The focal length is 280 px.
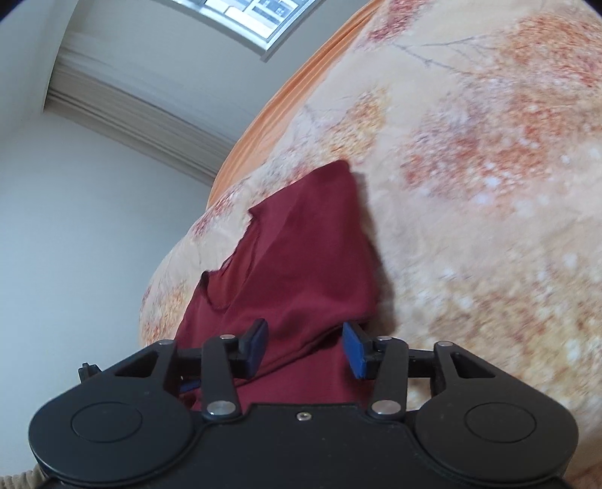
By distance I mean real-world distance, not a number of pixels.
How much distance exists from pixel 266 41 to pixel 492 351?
2656 mm

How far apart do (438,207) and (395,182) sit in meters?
0.058

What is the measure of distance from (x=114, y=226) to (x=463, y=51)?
7.006 ft

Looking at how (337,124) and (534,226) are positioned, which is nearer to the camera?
(534,226)

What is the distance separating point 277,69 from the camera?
193.4 centimetres

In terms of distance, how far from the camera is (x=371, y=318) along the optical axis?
20.3 centimetres

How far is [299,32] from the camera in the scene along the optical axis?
66.63 inches

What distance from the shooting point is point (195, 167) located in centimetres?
242.5

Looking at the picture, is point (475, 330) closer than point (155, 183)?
Yes

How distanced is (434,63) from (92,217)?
213.4cm

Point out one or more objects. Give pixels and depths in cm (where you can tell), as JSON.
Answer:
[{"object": "orange sheet", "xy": [297, 90], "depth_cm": 93.0}, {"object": "window", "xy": [256, 19]}]

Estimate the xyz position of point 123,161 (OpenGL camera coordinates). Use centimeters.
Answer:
(-163.8, 85.2, -197.2)

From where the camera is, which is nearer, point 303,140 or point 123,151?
point 303,140

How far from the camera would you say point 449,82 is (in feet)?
0.704

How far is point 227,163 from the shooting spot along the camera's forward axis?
4.233 ft

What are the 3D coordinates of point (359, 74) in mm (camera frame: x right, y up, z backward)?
(80, 284, -361)

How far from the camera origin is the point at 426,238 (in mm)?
194

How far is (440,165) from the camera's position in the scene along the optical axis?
20.3 centimetres
